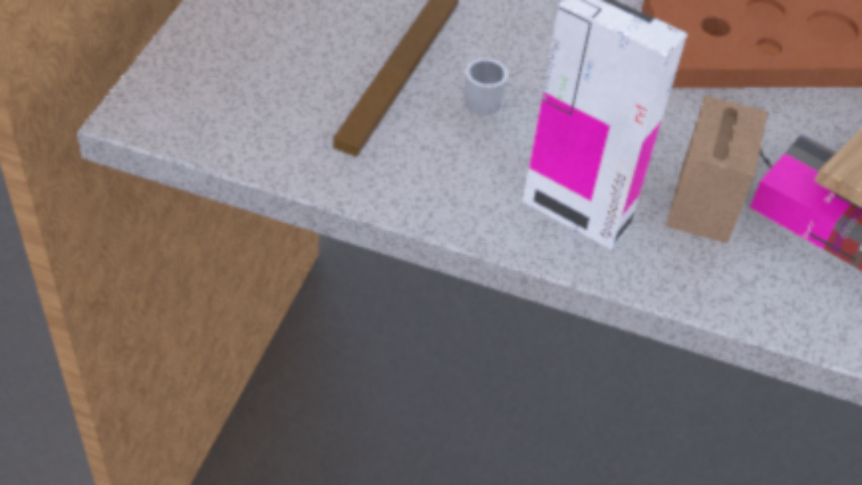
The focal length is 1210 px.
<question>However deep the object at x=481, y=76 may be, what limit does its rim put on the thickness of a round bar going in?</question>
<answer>approx. 3 cm</answer>
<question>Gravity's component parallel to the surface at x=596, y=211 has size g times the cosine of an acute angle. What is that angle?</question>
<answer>approx. 0 degrees</answer>
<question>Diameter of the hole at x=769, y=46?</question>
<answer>approx. 2 cm</answer>
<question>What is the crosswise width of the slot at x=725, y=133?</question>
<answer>approx. 1 cm</answer>
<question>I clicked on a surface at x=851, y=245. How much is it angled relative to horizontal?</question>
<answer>approx. 89 degrees</answer>
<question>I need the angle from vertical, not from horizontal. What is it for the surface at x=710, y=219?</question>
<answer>approx. 0 degrees</answer>
